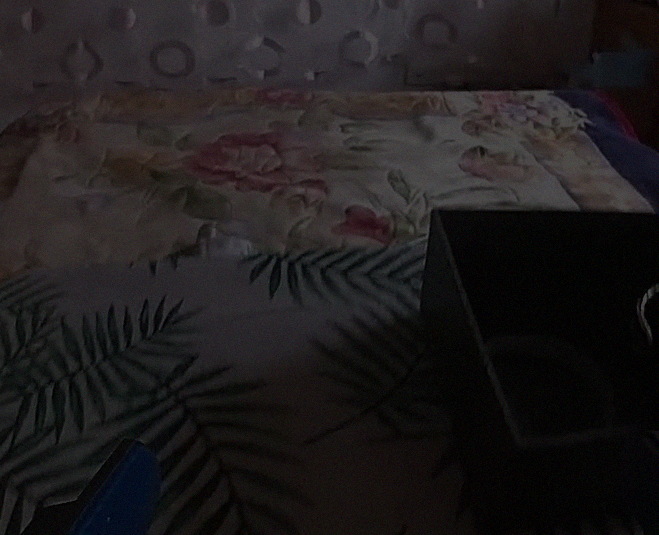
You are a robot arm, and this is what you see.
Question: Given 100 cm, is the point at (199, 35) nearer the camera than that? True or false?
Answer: false

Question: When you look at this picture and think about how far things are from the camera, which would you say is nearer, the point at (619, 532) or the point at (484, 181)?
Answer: the point at (619, 532)

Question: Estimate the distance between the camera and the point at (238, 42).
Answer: around 189.3 cm

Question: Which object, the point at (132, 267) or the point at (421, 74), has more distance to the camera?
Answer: the point at (421, 74)

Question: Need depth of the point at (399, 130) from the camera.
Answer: around 119.6 cm

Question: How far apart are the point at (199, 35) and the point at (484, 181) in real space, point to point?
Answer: around 129.2 cm

